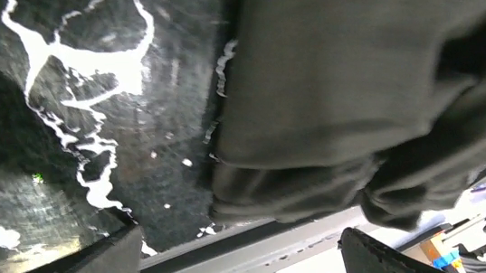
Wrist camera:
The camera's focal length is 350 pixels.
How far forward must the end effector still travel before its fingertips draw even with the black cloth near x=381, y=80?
approx. 0.3 inches
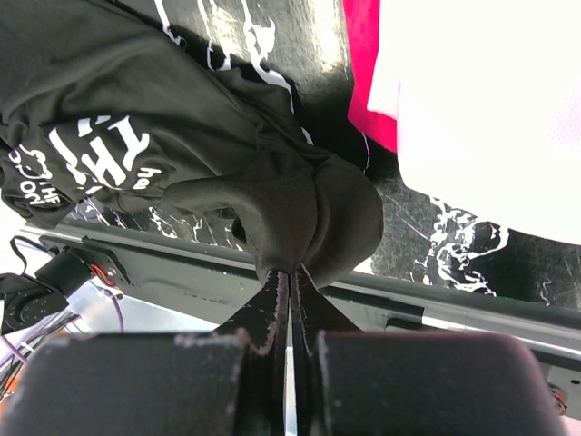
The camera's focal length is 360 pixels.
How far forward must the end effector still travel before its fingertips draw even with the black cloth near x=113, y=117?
approx. 6.9 inches
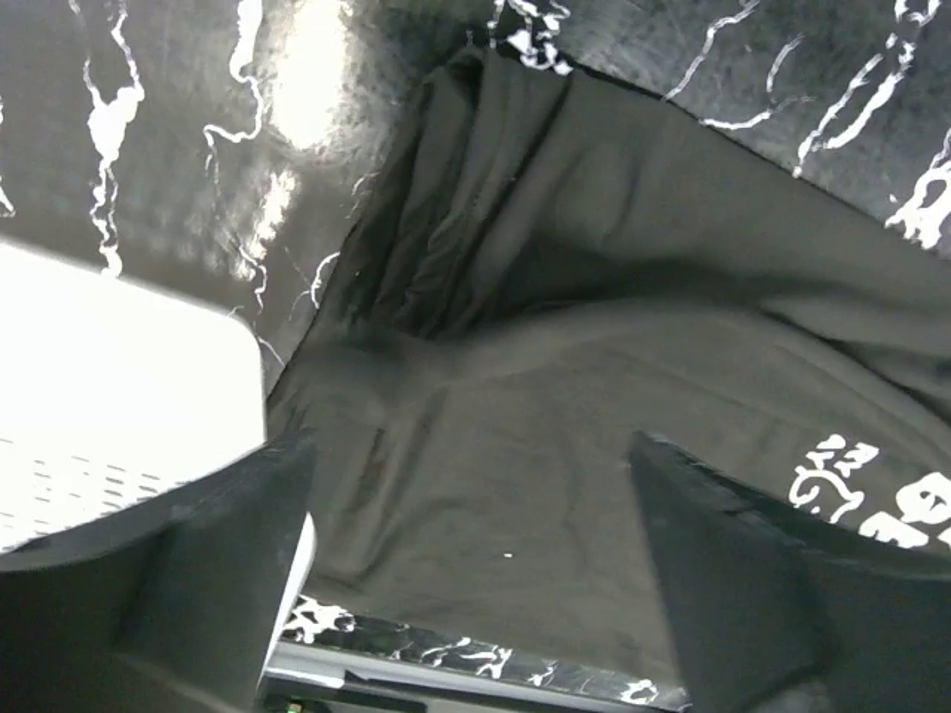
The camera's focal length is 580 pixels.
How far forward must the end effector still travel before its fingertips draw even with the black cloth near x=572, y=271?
approx. 3.6 inches
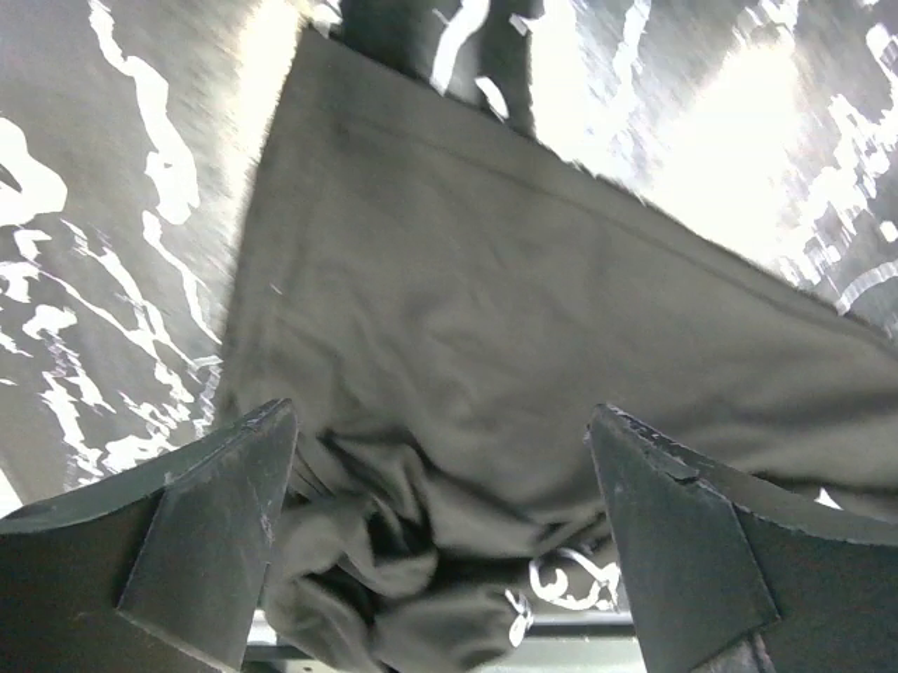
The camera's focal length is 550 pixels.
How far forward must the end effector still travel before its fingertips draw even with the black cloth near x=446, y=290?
approx. 3.0 inches
